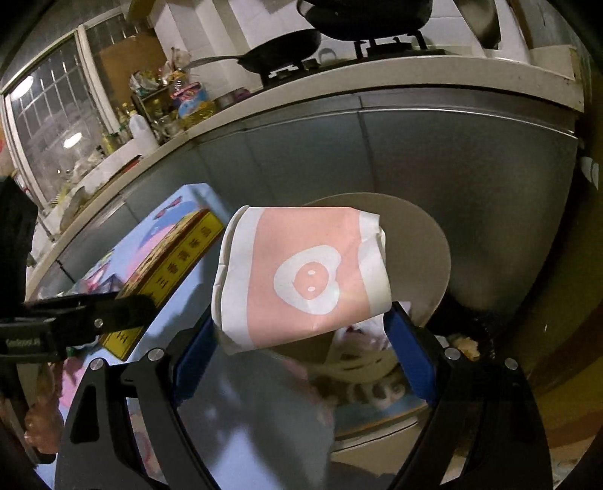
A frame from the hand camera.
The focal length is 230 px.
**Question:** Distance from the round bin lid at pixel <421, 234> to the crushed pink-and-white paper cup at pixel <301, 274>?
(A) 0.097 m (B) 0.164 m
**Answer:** B

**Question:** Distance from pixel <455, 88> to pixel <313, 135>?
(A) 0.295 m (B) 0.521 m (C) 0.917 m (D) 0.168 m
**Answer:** A

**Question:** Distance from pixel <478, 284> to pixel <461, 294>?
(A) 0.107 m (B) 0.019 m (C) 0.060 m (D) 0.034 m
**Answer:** C

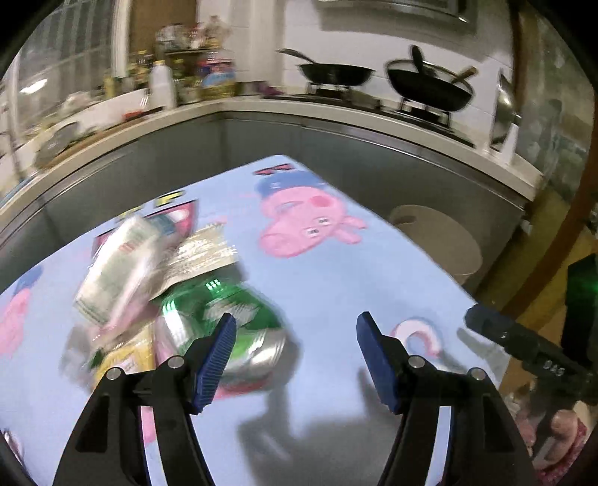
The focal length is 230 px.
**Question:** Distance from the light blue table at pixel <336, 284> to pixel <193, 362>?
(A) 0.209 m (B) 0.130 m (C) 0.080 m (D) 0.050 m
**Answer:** A

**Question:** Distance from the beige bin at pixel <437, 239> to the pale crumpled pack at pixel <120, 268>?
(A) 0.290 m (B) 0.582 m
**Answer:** B

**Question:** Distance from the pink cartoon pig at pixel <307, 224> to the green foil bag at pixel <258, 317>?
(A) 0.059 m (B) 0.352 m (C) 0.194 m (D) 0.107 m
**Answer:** C

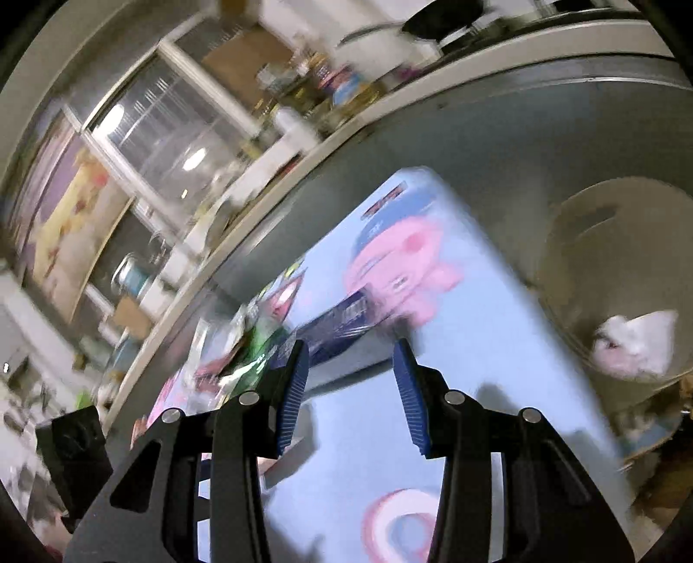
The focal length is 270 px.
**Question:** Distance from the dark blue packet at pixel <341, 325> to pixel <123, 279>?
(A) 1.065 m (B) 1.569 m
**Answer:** B

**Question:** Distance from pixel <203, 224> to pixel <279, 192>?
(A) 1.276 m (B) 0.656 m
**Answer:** B

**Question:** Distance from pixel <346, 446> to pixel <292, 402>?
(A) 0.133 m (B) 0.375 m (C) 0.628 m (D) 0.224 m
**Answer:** A

